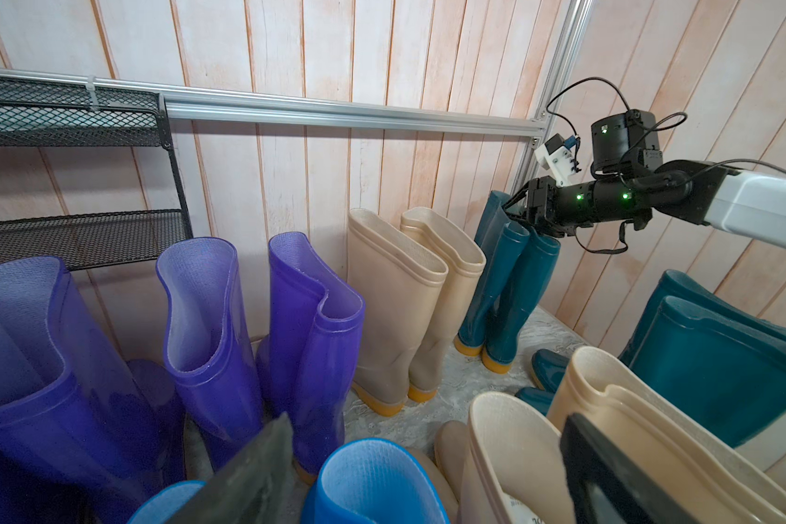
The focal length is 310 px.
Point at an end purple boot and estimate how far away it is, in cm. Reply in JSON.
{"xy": [309, 350], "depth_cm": 27.7}
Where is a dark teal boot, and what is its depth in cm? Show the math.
Position in the image: (529, 278)
Edge pixels: (500, 294), (533, 309)
Size in the image = sqrt((533 - 500)^2 + (309 - 294)^2) = 36 px
Real size ≈ 5.4 cm
Depth = focal length * real size / size in the image = 310 * 5.4 / 36 = 46.5 cm
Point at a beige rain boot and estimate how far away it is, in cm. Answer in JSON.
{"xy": [395, 272], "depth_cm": 36.9}
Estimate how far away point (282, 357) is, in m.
0.327
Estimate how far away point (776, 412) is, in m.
0.343
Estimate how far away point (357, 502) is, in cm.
16.1
